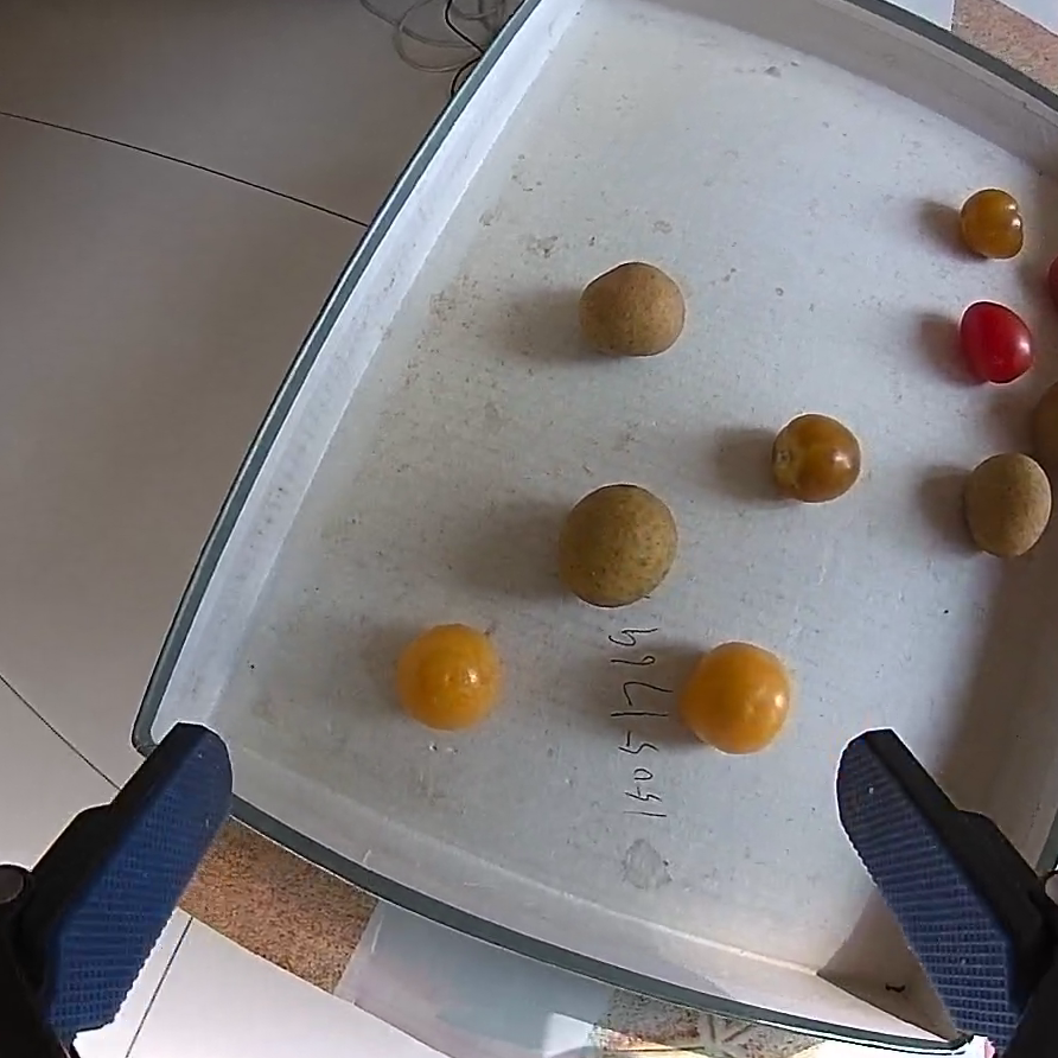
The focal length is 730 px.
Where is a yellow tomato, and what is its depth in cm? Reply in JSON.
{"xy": [447, 671], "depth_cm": 15.3}
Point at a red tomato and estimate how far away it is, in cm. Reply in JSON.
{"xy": [994, 339], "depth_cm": 16.9}
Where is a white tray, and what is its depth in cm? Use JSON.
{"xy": [703, 109], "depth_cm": 20.7}
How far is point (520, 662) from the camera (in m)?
0.173
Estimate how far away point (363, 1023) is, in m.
0.645
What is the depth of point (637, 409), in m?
0.185
